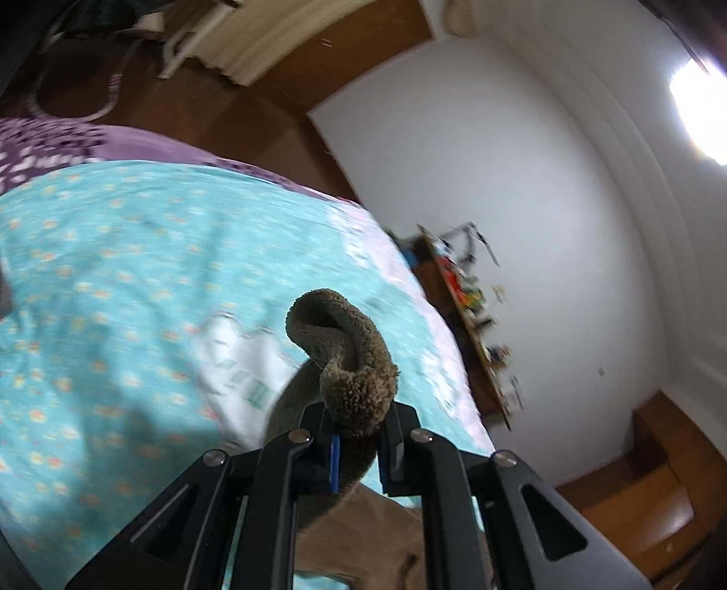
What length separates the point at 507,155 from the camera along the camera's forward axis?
2.059 metres

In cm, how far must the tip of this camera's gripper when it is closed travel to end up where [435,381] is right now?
69.0

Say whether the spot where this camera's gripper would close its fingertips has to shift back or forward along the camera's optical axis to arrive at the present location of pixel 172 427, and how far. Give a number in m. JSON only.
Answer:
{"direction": "forward", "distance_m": 0.055}

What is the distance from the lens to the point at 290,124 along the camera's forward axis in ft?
8.454

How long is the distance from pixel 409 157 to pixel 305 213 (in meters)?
2.248

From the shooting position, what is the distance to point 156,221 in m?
0.263

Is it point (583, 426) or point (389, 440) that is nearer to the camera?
point (389, 440)

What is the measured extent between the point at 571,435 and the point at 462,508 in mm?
3390

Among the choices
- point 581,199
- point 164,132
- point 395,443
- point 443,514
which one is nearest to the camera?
point 443,514

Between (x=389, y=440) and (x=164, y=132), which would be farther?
(x=164, y=132)

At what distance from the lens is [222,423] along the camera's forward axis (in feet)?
0.754

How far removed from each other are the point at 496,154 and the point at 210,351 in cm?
275.5

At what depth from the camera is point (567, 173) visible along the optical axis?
6.099 ft

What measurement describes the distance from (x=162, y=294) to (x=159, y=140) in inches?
14.42

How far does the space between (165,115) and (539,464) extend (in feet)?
14.952

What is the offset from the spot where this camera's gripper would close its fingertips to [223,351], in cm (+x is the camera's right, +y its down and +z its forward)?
(-15.0, 1.7, 15.1)

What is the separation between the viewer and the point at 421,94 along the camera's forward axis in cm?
222.1

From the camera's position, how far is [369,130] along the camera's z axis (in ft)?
8.242

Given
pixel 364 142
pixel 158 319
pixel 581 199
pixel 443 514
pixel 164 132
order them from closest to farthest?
1. pixel 443 514
2. pixel 158 319
3. pixel 164 132
4. pixel 581 199
5. pixel 364 142

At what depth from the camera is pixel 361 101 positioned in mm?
2482

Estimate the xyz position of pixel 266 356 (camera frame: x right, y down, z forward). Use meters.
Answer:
(-0.112, 0.063, 0.321)

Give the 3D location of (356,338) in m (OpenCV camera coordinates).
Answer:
(-0.001, 0.012, 0.100)

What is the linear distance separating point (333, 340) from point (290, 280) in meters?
0.388

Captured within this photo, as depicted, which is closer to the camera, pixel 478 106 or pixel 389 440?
pixel 389 440

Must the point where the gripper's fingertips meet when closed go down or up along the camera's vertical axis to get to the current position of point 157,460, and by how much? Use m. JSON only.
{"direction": "down", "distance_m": 0.096}

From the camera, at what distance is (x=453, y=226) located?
2.383 meters

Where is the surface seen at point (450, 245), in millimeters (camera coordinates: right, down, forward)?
(838, -541, 2409)
